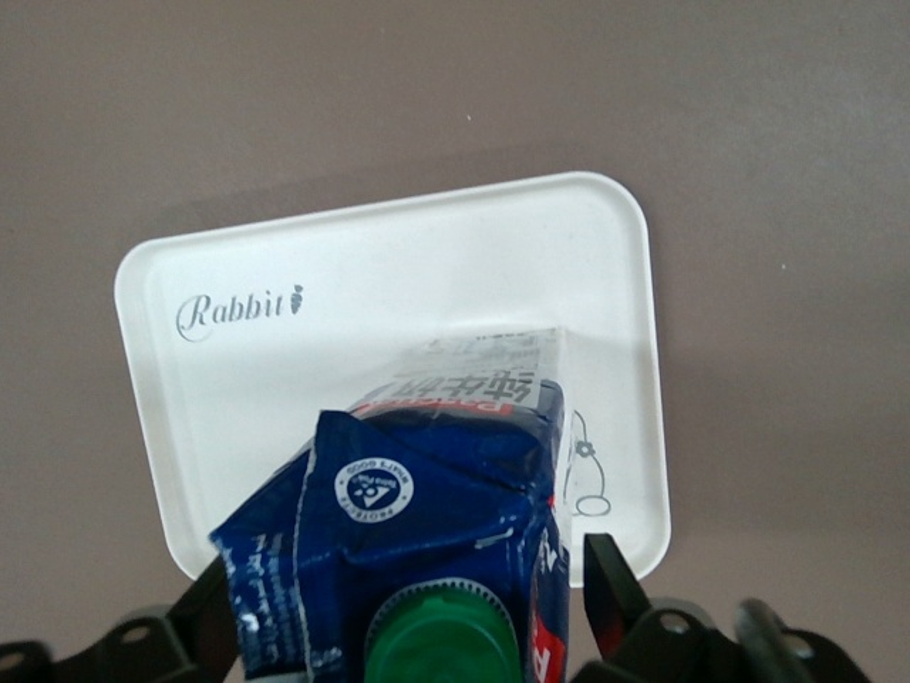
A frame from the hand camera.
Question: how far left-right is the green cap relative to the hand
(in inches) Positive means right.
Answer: +0.3

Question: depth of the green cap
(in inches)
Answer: 3.9

